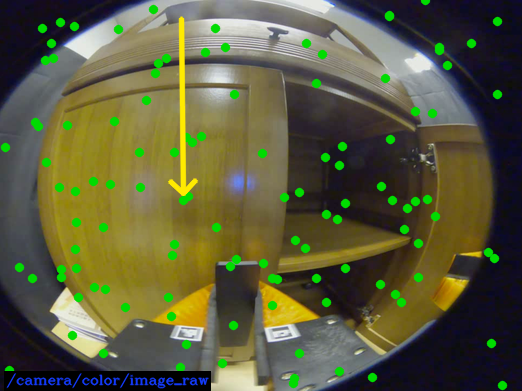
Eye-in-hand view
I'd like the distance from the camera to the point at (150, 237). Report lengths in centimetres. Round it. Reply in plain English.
That's 13 cm.

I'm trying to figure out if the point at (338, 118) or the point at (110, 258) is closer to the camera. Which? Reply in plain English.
the point at (110, 258)

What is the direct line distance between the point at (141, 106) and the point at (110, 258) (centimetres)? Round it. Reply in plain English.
Roughly 18 cm in a straight line.

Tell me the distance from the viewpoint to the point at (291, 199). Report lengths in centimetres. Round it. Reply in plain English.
57 cm or so.

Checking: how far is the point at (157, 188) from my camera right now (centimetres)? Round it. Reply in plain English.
That's 13 cm.

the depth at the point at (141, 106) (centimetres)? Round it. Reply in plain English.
11 cm from the camera.

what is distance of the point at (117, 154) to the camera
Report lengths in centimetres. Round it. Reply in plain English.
Around 11 cm.

